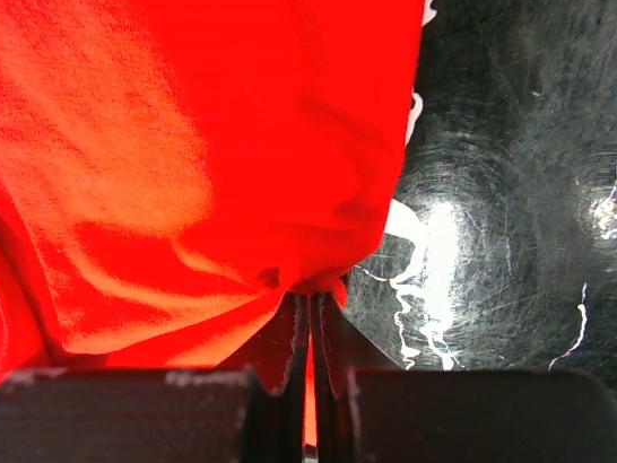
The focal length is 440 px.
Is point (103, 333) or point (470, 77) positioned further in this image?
point (103, 333)

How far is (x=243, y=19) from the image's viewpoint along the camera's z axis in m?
0.086

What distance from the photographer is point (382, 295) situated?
0.147 metres

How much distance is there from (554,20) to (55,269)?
0.153 metres

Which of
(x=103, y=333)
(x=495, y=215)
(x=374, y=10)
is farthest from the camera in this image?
(x=103, y=333)

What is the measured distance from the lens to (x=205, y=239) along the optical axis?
12.7 cm

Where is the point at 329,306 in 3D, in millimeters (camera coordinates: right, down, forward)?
(6, 20, 117)

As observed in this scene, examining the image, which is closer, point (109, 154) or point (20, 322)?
point (109, 154)

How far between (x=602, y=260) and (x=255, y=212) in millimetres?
94

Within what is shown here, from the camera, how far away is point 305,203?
0.368 ft

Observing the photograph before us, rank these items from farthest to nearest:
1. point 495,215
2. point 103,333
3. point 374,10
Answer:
point 103,333 → point 495,215 → point 374,10

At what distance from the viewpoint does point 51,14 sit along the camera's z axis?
0.309ft

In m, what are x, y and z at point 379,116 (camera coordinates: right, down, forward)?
(0.016, -0.025, 0.097)

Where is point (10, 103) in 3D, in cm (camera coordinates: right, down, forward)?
(-7.5, -3.2, 11.1)

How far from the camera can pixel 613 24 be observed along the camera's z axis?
77mm

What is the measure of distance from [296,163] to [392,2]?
4.0 centimetres

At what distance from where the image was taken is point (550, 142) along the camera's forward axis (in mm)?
95

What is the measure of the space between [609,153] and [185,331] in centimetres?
13.3

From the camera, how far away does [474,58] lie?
0.284 feet

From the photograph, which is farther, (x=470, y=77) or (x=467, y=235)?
(x=467, y=235)

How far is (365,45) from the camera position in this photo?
8.7cm

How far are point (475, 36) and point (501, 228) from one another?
52 mm

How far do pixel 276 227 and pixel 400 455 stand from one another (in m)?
0.091
